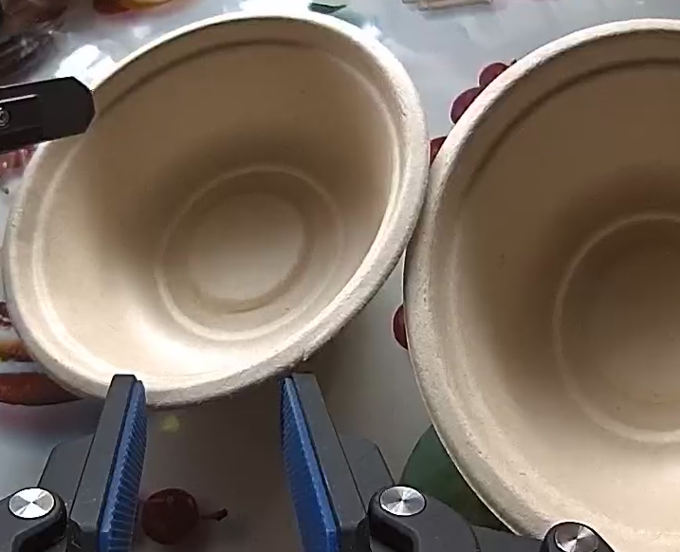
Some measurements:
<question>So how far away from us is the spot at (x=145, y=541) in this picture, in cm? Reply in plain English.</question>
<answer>Measured from the camera, the spot at (x=145, y=541) is 16 centimeters away.</answer>
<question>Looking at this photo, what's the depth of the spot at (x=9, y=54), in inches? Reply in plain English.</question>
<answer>From the lens, the spot at (x=9, y=54) is about 12 inches away.</answer>
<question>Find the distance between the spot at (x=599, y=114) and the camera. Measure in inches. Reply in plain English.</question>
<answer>The camera sees the spot at (x=599, y=114) at a depth of 6 inches.</answer>
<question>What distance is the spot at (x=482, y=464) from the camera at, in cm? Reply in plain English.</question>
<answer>The spot at (x=482, y=464) lies at roughly 11 centimeters from the camera.</answer>
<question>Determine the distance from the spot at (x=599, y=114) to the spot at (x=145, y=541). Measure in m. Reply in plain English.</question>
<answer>Measured in 3D, the distance from the spot at (x=599, y=114) to the spot at (x=145, y=541) is 0.18 meters.</answer>
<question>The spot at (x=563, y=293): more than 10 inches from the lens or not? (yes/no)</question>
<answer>no</answer>
